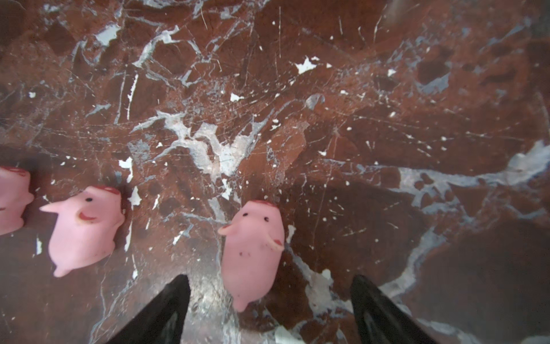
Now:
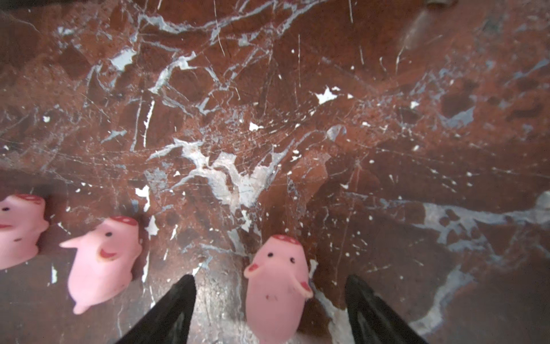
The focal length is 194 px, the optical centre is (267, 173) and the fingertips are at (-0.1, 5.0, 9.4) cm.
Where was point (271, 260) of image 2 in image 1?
[246, 219]
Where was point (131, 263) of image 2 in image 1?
[113, 231]
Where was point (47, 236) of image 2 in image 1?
[32, 208]
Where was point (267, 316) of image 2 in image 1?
[240, 272]
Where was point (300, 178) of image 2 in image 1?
[279, 146]
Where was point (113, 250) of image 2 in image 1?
[93, 214]
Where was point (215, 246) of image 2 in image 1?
[196, 215]
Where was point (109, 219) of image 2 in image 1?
[90, 187]
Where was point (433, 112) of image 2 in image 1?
[409, 79]
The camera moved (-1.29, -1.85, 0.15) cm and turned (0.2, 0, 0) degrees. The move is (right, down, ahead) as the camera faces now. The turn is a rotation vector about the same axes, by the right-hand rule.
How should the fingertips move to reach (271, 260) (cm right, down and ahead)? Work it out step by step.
Match in image 1: (246, 219)
Lens distortion: small
Corrected for the turn = (246, 219) rotated by (-0.2, 0, 0) degrees = (246, 220)
Disparity in y = 220 - 260 = -40 px
Pixels from centre = 220 - 173 = 47 px
Depth = (focal length * move down - pixels from centre * move ahead) / disparity = (194 * (-1.85) - 47 * 0.15) / (-40) = (-358.9 - 7.05) / (-40) = -365.95 / (-40) = 9.1 cm
Right of the camera: about 0.2 cm
Down from the camera: about 3.9 cm
From the fingertips = (right, down, depth) - fingertips = (0.2, 3.9, 9.1) - (-0.1, 5.0, 9.4) = (0.3, -1.1, -0.3) cm
Between the fingers? maybe
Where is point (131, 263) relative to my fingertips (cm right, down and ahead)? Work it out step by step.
Match in image 1: (113, 231)
Lens distortion: small
Corrected for the turn = (113, 231) rotated by (-0.2, 0, 0) degrees = (113, 232)
Disparity in y = 232 - 263 = -31 px
Pixels from centre = 232 - 173 = 59 px
Depth = (focal length * move down - pixels from centre * move ahead) / disparity = (194 * (-1.85) - 59 * 0.15) / (-31) = (-358.9 - 8.85) / (-31) = -367.75 / (-31) = 11.9 cm
Right of the camera: about -8.3 cm
Down from the camera: about 5.2 cm
From the fingertips = (right, down, depth) - fingertips = (-8.3, 5.2, 11.9) - (-0.1, 5.0, 9.4) = (-8.2, 0.2, 2.5) cm
Between the fingers? no
